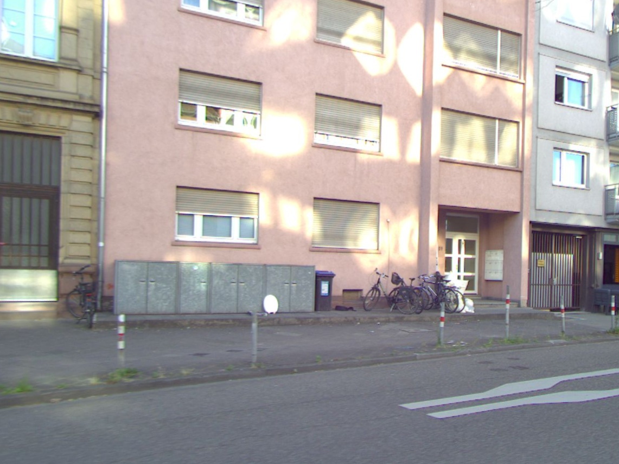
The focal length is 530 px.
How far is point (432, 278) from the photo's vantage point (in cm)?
1532

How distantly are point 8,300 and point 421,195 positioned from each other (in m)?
11.2

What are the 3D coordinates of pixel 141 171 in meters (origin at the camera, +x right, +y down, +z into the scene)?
(-4.12, -1.42, 13.82)

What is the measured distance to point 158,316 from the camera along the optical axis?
472 inches

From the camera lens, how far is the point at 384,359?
362 inches

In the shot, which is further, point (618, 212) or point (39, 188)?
point (618, 212)

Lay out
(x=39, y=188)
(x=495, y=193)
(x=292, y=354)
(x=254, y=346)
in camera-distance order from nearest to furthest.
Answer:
(x=292, y=354), (x=254, y=346), (x=39, y=188), (x=495, y=193)

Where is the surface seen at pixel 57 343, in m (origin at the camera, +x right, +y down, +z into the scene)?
(-4.22, 1.83, 9.35)

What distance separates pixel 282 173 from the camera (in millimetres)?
15130

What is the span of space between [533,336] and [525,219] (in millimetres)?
7235

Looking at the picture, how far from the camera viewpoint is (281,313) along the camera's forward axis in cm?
1297

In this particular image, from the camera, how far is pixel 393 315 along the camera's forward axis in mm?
14057

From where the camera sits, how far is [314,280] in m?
14.7

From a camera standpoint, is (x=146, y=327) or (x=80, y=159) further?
(x=80, y=159)

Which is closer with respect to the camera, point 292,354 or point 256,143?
point 292,354

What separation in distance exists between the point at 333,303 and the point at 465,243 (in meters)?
7.92

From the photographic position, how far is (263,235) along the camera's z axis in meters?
14.8

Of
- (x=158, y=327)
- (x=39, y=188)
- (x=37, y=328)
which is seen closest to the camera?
(x=37, y=328)

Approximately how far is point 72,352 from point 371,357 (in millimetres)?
4857

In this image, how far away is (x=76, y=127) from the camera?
13.1 meters

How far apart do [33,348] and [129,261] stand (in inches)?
154

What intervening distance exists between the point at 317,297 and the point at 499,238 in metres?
7.89

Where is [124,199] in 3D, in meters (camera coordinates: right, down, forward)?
(-4.49, -0.73, 13.67)
